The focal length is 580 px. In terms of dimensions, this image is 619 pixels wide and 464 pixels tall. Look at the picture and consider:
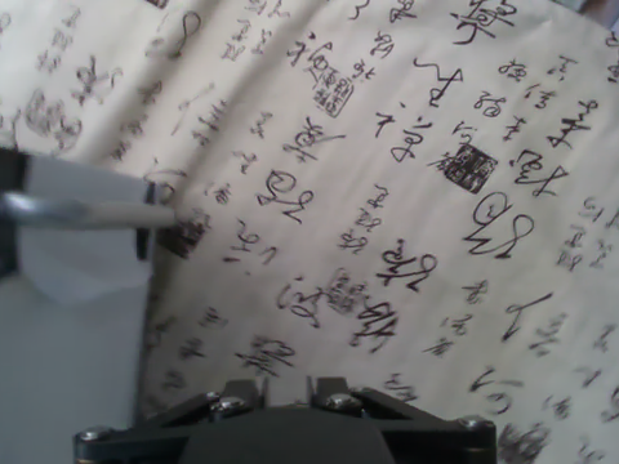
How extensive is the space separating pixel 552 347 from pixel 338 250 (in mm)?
178

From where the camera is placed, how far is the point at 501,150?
0.45 metres

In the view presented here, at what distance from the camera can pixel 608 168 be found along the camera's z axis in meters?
0.45

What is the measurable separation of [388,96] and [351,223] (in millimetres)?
104

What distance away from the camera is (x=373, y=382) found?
0.46m

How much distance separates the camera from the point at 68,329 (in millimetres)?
309

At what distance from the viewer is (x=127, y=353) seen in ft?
1.31

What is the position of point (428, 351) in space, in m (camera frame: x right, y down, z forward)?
(0.093, 0.093, 0.456)

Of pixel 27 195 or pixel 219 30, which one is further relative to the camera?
pixel 219 30

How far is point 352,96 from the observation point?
1.499 feet

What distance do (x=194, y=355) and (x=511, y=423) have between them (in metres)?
0.25

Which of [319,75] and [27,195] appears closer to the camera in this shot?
[27,195]

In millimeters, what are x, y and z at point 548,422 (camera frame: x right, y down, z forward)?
(182, 145, 453)

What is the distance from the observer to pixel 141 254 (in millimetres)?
403

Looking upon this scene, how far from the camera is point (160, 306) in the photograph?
467mm

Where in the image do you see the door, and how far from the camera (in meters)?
(47, 321), 0.284 meters

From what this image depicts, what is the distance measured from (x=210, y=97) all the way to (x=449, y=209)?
20.6cm

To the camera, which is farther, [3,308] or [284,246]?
[284,246]
